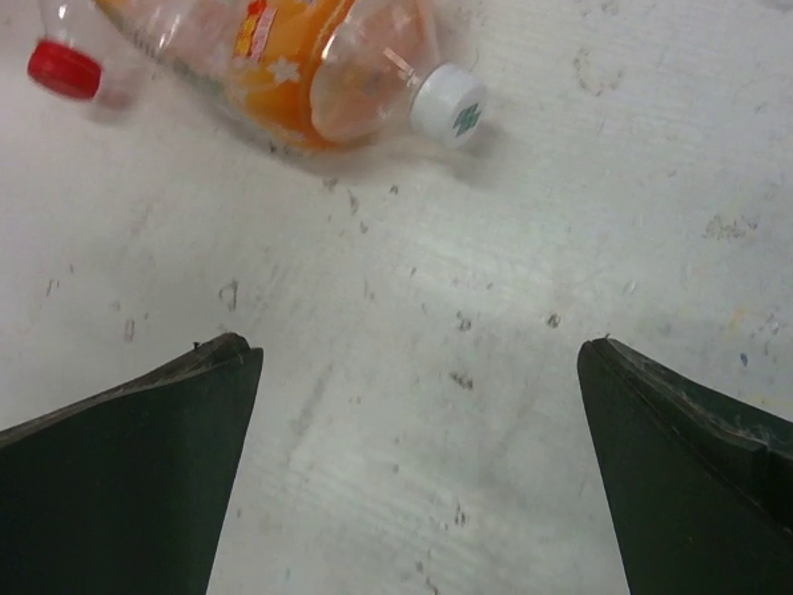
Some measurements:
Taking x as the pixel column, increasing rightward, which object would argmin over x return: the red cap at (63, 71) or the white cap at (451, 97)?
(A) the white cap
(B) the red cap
(B)
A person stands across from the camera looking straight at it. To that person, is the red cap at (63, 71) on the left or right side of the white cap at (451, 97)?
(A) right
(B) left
(A)
